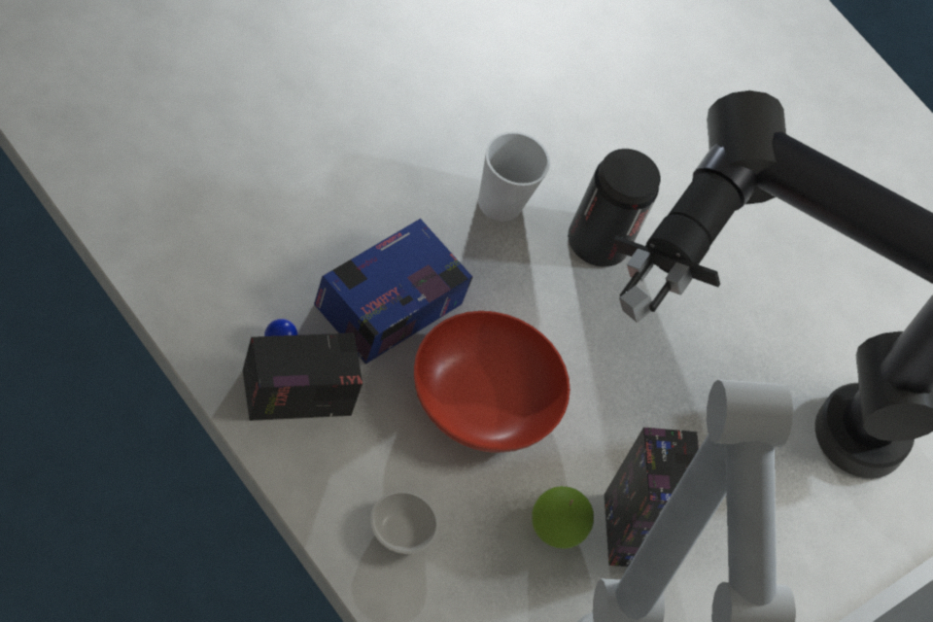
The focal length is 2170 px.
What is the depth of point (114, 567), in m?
3.367
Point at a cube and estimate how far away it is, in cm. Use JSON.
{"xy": [636, 303], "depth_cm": 240.7}
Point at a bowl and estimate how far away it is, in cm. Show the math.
Location: (491, 381)
Opposite edges: (414, 381), (569, 381)
Apparent size = 569 - 414 = 155 px
True size ≈ 18.5 cm
Distance = focal length * true size / apparent size = 2170 * 18.5 / 155 = 259.0 cm
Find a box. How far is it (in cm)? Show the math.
Location: (393, 290)
Opposite edges: (333, 326), (451, 253)
Apparent size = sqrt((451 - 333)^2 + (326 - 253)^2) = 139 px
True size ≈ 16.8 cm
Distance = focal length * true size / apparent size = 2170 * 16.8 / 139 = 262.3 cm
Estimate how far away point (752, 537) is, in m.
2.020
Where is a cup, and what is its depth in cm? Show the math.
Location: (511, 174)
Opposite edges: (482, 211), (531, 137)
Apparent size = sqrt((531 - 482)^2 + (211 - 137)^2) = 89 px
True size ≈ 11.3 cm
Distance = focal length * true size / apparent size = 2170 * 11.3 / 89 = 275.5 cm
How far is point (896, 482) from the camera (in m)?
2.655
